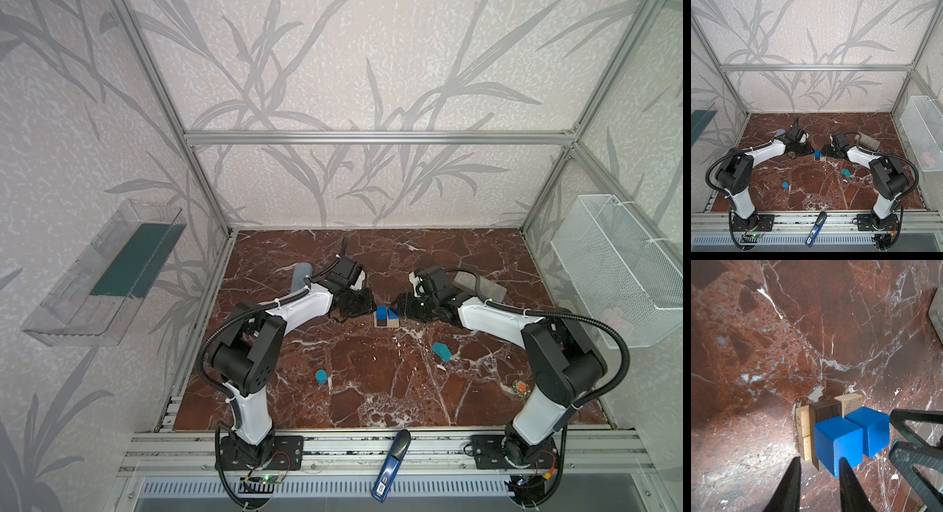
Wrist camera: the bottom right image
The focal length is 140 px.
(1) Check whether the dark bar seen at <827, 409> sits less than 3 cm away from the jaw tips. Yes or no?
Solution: no
